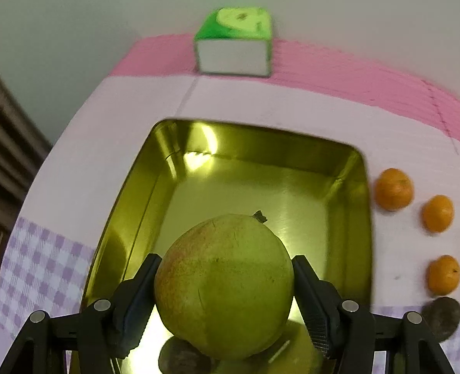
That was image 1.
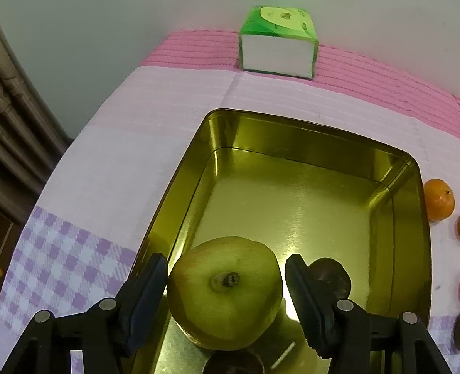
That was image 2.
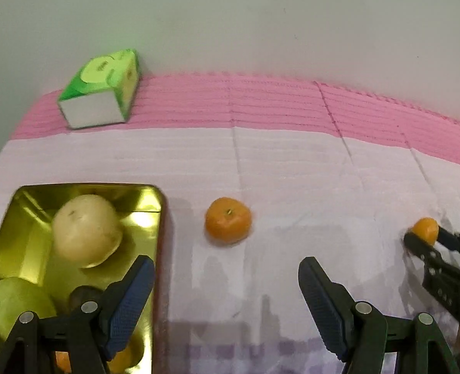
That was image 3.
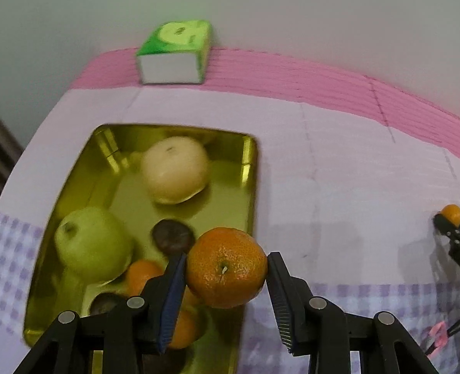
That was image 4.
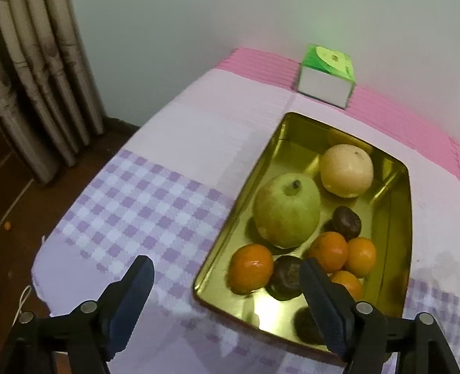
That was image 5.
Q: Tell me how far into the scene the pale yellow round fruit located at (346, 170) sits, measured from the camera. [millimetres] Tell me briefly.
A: Approximately 234 millimetres.
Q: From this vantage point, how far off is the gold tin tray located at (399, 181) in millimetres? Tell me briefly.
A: Looks like 247 millimetres.
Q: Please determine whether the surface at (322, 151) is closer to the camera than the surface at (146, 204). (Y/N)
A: N
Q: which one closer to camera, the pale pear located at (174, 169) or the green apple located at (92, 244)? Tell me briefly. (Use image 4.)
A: That's the green apple.
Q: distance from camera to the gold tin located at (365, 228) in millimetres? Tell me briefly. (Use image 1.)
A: It's about 145 millimetres away.
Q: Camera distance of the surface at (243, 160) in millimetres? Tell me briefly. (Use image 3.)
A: 273 millimetres.
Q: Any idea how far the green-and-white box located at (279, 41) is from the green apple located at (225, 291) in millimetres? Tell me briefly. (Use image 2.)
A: Straight line: 271 millimetres.
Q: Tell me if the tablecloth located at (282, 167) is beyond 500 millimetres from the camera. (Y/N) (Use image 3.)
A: N
